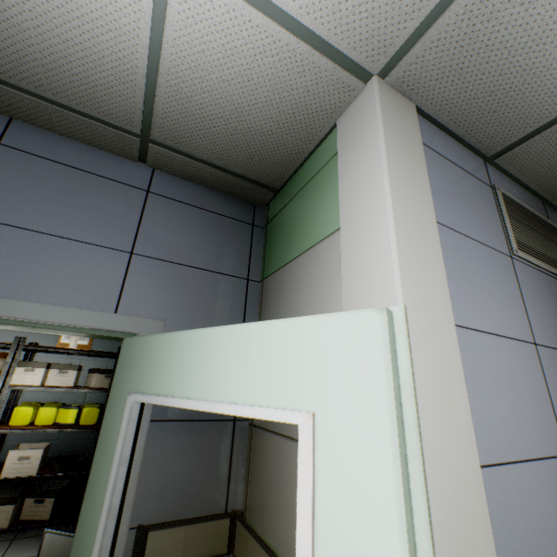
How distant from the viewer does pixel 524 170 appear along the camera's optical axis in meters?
1.89

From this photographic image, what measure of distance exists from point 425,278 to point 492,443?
64 centimetres

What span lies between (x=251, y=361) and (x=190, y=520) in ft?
4.00

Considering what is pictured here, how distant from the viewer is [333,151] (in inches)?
64.1

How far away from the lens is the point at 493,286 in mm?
1381

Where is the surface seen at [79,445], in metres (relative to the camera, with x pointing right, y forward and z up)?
(-3.00, 4.20, -2.51)

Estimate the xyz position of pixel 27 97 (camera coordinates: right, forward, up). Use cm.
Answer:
(-142, 158, 102)

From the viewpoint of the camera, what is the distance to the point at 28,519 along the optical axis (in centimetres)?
334

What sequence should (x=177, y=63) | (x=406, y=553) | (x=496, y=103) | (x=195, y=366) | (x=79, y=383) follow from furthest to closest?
(x=79, y=383) > (x=496, y=103) > (x=177, y=63) > (x=195, y=366) > (x=406, y=553)

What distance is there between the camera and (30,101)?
1.60 metres

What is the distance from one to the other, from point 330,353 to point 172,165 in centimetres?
184

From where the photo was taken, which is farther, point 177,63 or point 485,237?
point 485,237

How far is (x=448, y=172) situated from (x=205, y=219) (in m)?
1.61

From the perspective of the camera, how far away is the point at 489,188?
1745 millimetres

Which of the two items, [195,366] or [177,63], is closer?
[195,366]

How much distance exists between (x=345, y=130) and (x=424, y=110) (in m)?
0.45

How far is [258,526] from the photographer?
1484mm

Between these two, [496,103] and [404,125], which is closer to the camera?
[404,125]

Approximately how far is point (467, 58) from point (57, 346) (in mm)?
5034

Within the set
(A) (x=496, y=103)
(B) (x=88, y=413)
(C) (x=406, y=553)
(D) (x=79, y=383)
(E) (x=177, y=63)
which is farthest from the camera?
(D) (x=79, y=383)

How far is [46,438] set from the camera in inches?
159

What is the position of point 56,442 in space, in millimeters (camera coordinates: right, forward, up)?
(-3262, 4086, -2407)

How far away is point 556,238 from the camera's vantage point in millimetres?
2053
